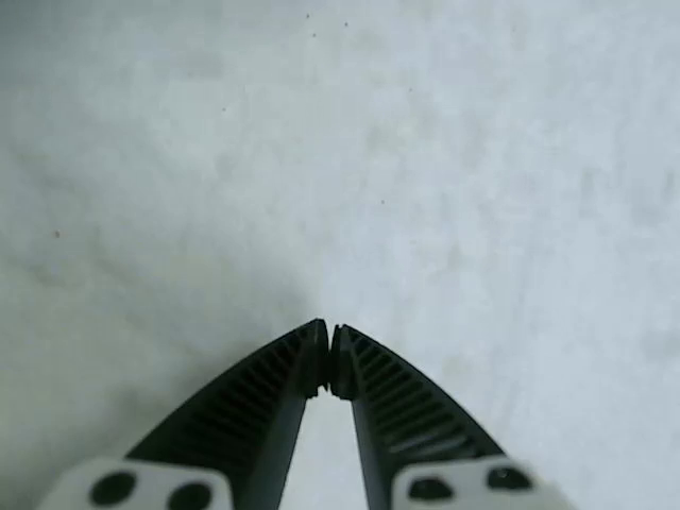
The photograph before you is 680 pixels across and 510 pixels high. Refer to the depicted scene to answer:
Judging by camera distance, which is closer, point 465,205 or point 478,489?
point 478,489

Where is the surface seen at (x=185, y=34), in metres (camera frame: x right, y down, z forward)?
(-0.049, -0.066, 0.144)

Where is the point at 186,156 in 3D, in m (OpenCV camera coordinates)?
(-0.048, -0.029, 0.141)

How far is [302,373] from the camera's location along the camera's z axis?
0.112 m

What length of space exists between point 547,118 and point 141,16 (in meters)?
0.140

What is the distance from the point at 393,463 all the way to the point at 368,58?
12.8 cm

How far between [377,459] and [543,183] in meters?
0.127

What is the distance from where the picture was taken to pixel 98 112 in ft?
0.448

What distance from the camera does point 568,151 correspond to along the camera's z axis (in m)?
0.179

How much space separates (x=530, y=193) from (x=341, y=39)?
8.5cm

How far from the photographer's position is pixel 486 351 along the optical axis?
0.163m

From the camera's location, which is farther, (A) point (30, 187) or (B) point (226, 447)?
(A) point (30, 187)

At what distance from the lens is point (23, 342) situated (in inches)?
4.99

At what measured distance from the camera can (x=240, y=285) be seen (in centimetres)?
14.3

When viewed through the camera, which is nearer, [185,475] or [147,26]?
[185,475]

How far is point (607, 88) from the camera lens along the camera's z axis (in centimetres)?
18.6

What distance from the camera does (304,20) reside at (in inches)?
6.13

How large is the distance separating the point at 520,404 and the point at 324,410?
0.226 feet

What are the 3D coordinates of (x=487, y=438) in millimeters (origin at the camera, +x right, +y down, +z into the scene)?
(25, 34, 89)

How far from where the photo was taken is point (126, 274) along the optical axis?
0.446ft

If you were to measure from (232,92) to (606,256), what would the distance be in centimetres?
14.5
